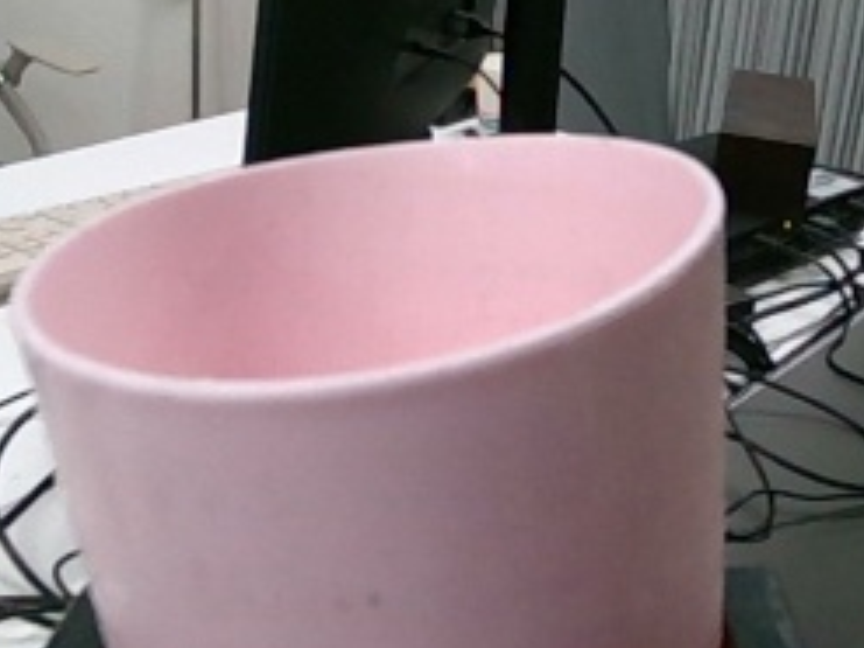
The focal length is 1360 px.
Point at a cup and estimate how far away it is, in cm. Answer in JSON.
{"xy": [411, 544], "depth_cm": 9.7}
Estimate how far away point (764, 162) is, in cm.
113.9
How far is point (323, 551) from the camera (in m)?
0.097
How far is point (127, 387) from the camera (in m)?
0.097
